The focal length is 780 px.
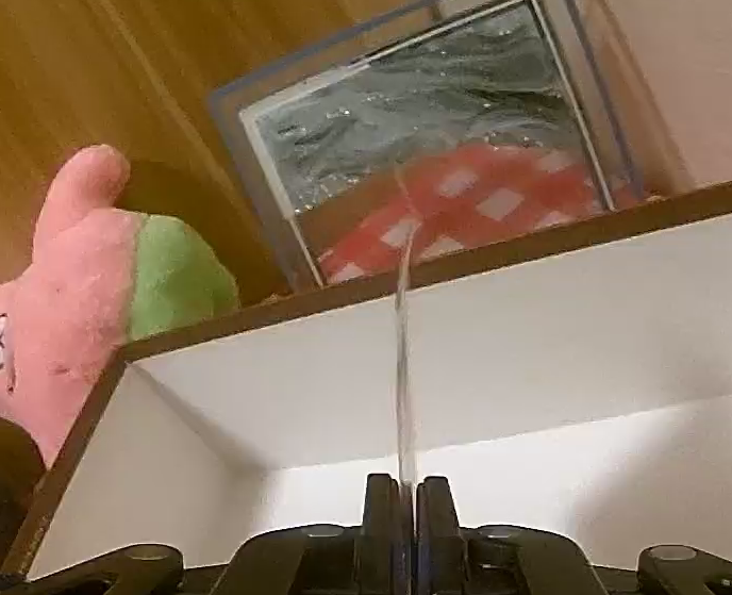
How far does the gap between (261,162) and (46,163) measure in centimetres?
15.9

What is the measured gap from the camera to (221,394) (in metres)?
0.408

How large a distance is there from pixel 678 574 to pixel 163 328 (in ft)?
1.287

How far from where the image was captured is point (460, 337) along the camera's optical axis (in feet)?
1.116

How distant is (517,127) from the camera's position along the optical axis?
1.342 feet

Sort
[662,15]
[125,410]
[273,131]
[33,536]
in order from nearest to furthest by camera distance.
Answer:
[33,536], [662,15], [125,410], [273,131]

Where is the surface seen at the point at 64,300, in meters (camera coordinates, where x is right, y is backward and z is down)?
(-0.173, -0.434, 0.002)

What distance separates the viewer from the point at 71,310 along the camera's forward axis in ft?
1.415

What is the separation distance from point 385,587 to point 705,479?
0.263 m

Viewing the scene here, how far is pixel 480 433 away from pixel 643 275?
0.130 m

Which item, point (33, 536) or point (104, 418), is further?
point (104, 418)

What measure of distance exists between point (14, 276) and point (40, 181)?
0.069 metres

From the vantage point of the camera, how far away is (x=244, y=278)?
58.0 centimetres

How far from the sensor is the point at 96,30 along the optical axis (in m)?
0.480

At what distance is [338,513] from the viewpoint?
0.403m

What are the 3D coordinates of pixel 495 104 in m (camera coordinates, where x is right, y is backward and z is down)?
(0.068, -0.408, -0.102)

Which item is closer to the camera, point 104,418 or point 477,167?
point 104,418

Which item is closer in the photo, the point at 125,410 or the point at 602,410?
the point at 602,410

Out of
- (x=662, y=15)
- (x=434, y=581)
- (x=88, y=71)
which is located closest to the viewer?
(x=434, y=581)

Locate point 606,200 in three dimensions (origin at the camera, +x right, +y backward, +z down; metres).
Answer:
(0.128, -0.409, -0.052)

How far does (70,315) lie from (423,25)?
25.2cm

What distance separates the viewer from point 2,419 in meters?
0.514

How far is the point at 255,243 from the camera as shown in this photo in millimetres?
580
